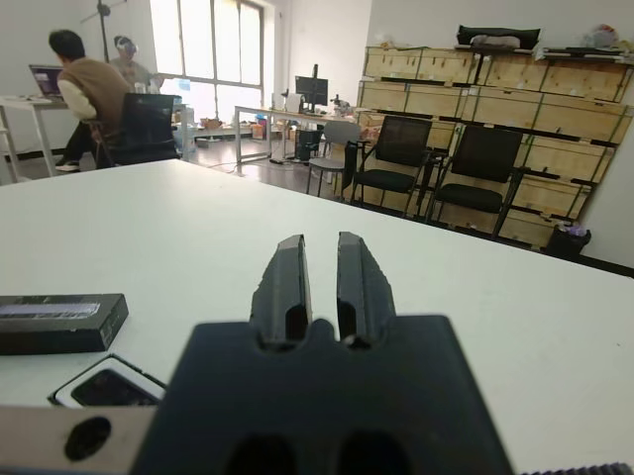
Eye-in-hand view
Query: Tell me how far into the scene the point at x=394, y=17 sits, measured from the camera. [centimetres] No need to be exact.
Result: 284cm.
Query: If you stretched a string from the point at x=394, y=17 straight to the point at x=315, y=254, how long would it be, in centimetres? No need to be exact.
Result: 339cm.
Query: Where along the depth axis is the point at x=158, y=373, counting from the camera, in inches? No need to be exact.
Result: 10in.
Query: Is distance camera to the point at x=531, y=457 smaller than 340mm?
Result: Yep.
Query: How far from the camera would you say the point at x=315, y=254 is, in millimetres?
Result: 458mm.
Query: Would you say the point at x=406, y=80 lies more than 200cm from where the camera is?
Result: Yep.
